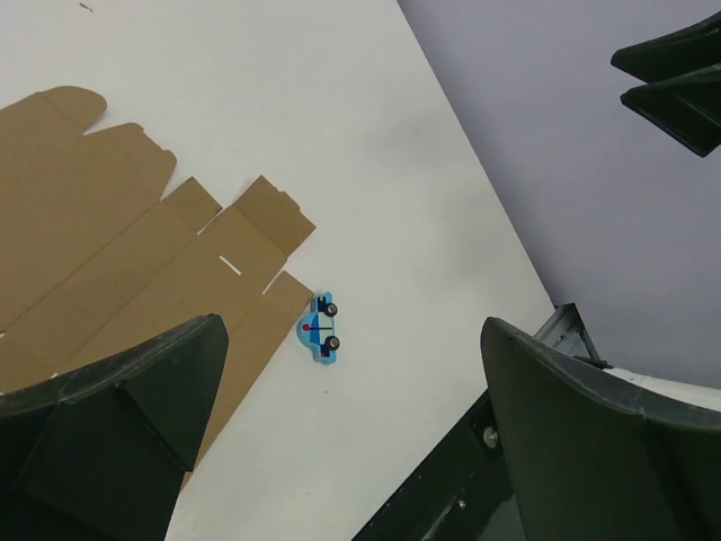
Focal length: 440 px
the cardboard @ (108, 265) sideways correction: 23cm left
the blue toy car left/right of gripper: Left
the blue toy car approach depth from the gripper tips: 18cm
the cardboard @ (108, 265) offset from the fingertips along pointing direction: 17cm
